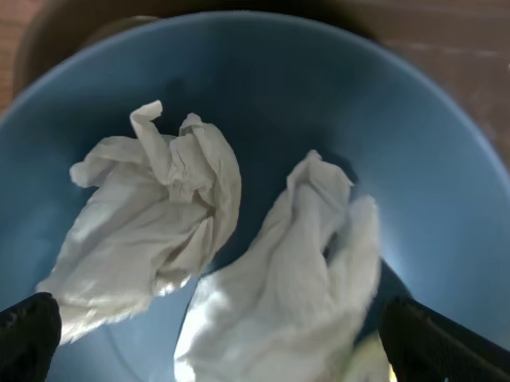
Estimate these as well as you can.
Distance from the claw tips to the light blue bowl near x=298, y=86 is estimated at 9 centimeters.
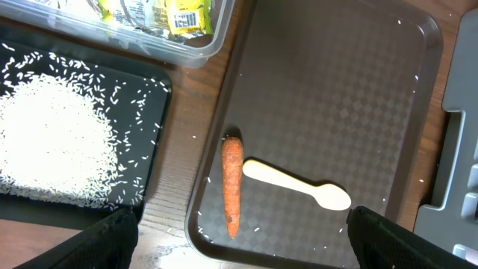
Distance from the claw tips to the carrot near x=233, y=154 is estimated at 20 centimeters.
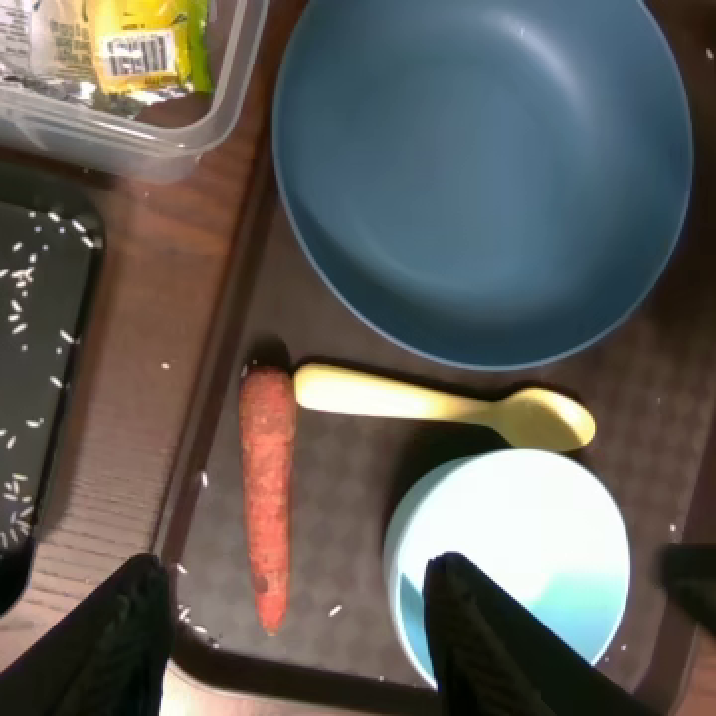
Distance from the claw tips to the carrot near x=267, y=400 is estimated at 20 centimeters.
